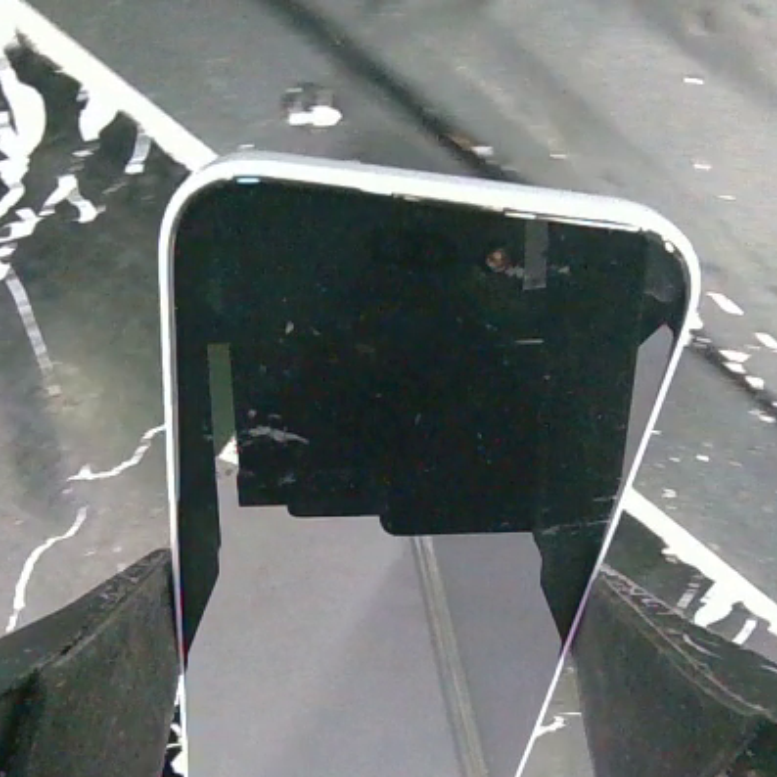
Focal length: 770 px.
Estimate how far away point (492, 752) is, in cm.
16.3
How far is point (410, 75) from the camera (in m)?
0.153
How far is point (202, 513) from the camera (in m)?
0.121
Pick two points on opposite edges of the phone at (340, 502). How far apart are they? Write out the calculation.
True size: about 7.1 cm
Edges: (171, 484), (611, 533)
Apparent size = sqrt((611 - 171)^2 + (533 - 484)^2) = 443 px
